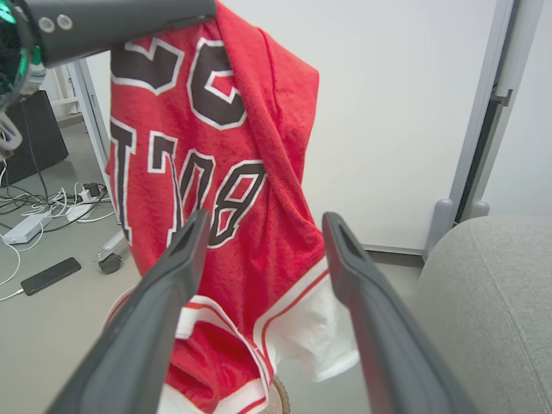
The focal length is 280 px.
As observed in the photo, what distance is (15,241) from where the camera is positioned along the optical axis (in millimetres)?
998

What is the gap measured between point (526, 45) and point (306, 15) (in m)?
0.427

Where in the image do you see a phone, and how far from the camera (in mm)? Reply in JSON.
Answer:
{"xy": [53, 275], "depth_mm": 844}

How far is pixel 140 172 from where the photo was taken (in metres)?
0.139

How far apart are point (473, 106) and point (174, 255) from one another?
0.710 metres

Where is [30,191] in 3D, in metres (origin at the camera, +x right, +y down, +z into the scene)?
(-1.294, -0.080, 1.411)

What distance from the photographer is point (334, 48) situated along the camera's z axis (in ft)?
1.937

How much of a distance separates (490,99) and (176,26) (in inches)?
26.84

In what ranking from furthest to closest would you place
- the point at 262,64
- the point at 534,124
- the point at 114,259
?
the point at 114,259 → the point at 534,124 → the point at 262,64

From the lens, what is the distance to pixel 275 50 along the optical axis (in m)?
0.149

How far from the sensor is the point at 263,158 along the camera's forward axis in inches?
5.90

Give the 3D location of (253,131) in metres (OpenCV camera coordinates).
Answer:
(-0.012, -0.040, 0.147)

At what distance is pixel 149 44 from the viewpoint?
13.2 cm

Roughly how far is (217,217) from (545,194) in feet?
2.664

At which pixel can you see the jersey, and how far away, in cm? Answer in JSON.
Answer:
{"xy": [225, 173], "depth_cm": 15.2}

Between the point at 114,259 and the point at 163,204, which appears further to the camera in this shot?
the point at 114,259

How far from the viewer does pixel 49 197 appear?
132.1 cm

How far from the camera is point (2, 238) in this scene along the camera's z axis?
1036 mm
